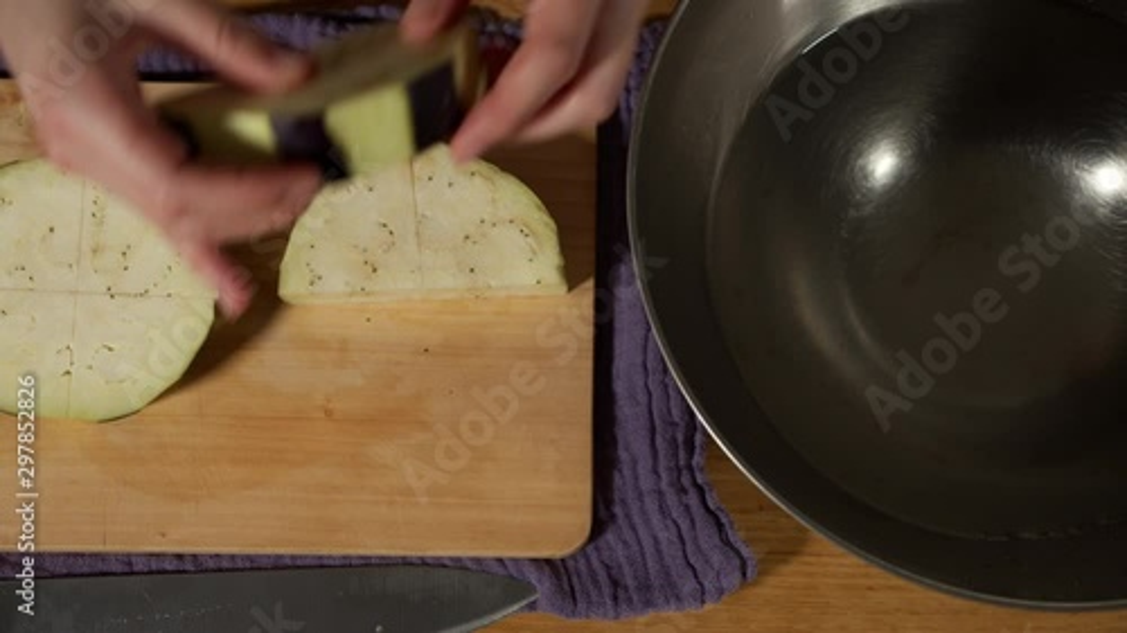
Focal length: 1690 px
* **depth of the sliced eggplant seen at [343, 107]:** 55 cm.
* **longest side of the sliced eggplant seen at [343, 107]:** 10 cm.
